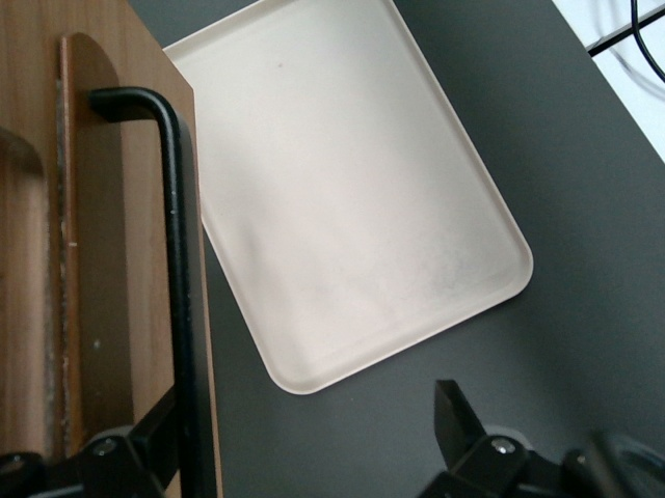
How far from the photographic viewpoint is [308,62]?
41.6 centimetres

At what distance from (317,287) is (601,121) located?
32.3 cm

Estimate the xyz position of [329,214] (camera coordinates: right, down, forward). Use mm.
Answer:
(-7, -35, 398)

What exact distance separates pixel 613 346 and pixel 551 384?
68mm

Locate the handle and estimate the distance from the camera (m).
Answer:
(178, 281), 0.124 m

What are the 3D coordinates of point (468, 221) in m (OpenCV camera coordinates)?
(0.127, -0.027, 0.388)

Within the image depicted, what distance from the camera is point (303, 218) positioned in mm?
399

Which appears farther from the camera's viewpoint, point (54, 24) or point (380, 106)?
point (380, 106)

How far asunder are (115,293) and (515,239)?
0.35m

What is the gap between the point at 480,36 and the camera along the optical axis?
406mm

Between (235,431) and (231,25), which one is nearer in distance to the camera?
(235,431)

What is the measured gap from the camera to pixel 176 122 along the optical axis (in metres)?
0.14

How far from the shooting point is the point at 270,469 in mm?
377

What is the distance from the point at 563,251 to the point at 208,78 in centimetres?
40.0

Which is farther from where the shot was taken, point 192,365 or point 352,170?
point 352,170

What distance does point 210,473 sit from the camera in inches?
4.78

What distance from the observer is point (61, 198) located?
0.428 ft

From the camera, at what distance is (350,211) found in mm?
397
